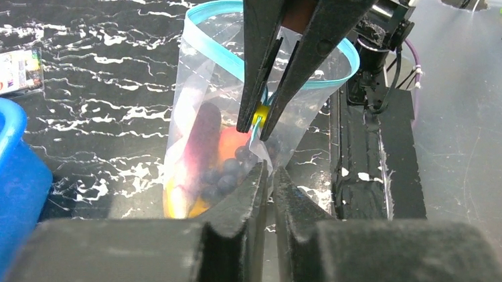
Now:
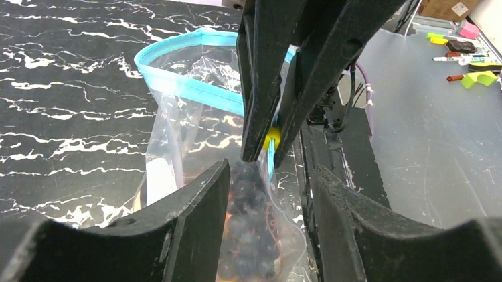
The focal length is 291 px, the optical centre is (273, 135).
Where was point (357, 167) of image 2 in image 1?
[393, 150]
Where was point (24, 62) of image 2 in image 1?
[103, 39]
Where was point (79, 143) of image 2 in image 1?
[143, 110]
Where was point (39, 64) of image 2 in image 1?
[114, 41]
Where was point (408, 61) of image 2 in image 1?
[471, 40]
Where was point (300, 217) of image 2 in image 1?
[327, 191]
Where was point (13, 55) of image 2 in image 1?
[95, 34]
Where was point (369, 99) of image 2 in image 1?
[417, 81]
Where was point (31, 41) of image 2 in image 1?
[109, 21]
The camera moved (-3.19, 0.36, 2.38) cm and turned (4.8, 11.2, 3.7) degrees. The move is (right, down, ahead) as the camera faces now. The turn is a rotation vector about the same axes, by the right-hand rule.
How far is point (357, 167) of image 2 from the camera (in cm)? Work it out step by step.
Same point in image 1: (393, 150)
Lens distortion: small
Without the rotation = (393, 150) rotated by (-4.8, -11.2, -3.7) degrees = (333, 167)
Parallax in x = 333 − 357 = -24 px
Pixels from centre = 333 − 273 = 60 px
Depth = (focal length × move right − pixels from centre × move ahead) ÷ parallax = (291 × (-3.19) − 60 × 2.38) ÷ (-24) = (-928.29 − 142.8) ÷ (-24) = -1071.09 ÷ (-24) = 44.6 cm
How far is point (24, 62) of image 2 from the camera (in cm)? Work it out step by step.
Same point in image 1: (103, 39)
Lens distortion: small
Without the rotation = (103, 39) rotated by (-4.8, -11.2, -3.7) degrees = (15, 67)
Parallax in x = 15 − 24 = -9 px, too small to triangulate
Depth by eye ≈ 45.6 cm
